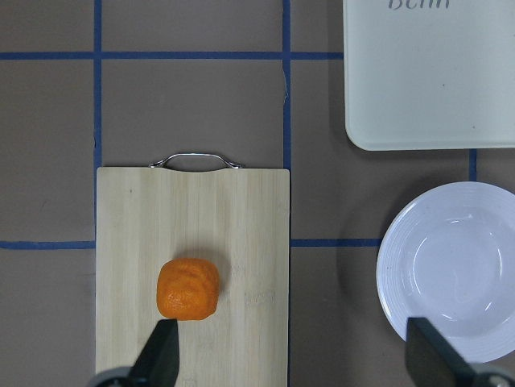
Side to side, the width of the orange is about 7.0 centimetres.
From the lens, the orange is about 40.3 centimetres away.
